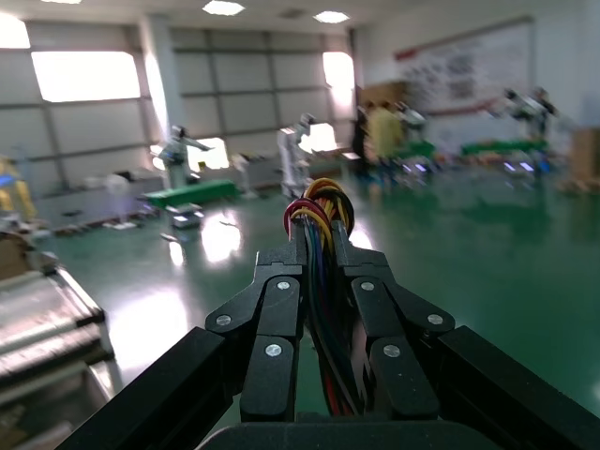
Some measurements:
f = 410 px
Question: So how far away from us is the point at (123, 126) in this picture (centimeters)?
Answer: Around 736 centimeters.

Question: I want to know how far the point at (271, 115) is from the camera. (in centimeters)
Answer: Around 908 centimeters.

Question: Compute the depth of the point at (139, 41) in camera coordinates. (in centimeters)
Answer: Around 733 centimeters.

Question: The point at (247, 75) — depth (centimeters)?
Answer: Around 867 centimeters.

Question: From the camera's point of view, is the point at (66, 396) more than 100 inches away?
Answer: No.

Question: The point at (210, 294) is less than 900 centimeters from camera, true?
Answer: Yes.

